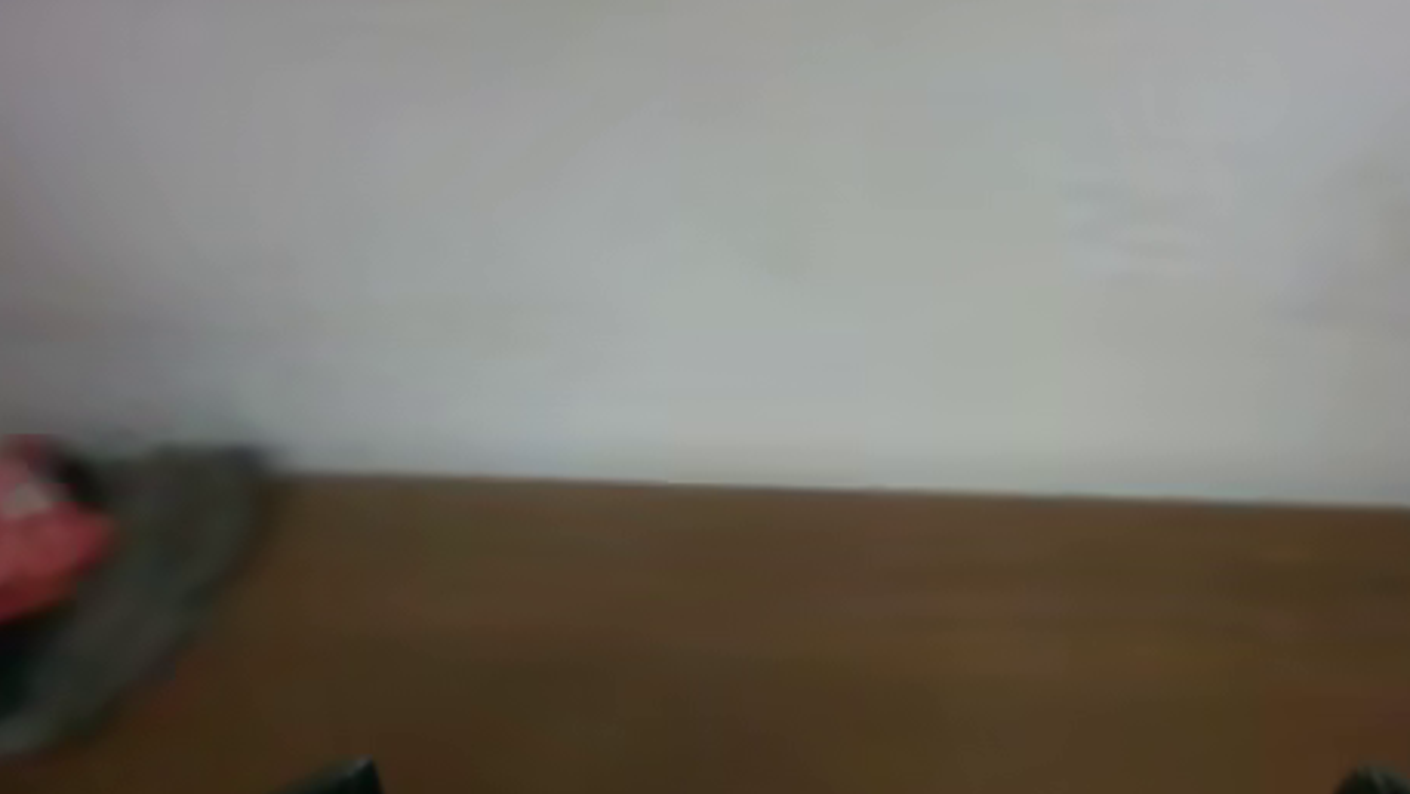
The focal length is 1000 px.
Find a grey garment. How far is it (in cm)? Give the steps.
Position in the image: (183, 493)
Edge pixels: (39, 749), (205, 450)
Size in pixels = sqrt((205 - 39)^2 + (749 - 450)^2) = 342 px
True size: about 23.1 cm
Depth = focal length * true size / size in pixels = 1000 * 23.1 / 342 = 67.5 cm
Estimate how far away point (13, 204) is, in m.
0.67
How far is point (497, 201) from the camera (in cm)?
59.3
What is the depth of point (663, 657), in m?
0.56
